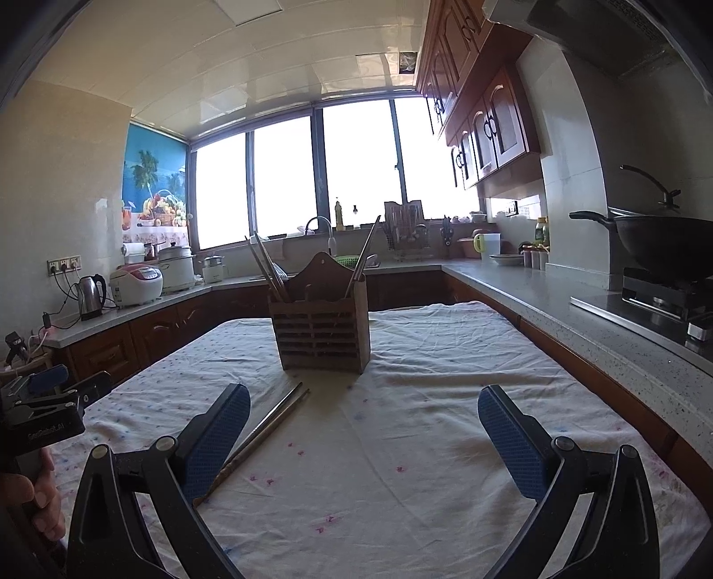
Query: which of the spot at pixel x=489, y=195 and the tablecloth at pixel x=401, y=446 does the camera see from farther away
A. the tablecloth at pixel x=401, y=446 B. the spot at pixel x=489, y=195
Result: B. the spot at pixel x=489, y=195
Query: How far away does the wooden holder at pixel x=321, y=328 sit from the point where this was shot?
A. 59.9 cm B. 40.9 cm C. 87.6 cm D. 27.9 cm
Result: B. 40.9 cm
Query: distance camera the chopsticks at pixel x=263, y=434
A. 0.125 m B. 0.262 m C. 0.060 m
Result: B. 0.262 m
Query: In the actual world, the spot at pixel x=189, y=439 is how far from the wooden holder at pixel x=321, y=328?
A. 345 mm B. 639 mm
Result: A. 345 mm
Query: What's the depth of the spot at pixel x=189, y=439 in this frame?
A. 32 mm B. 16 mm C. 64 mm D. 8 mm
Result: C. 64 mm
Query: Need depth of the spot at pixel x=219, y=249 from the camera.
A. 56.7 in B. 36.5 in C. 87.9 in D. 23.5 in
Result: C. 87.9 in
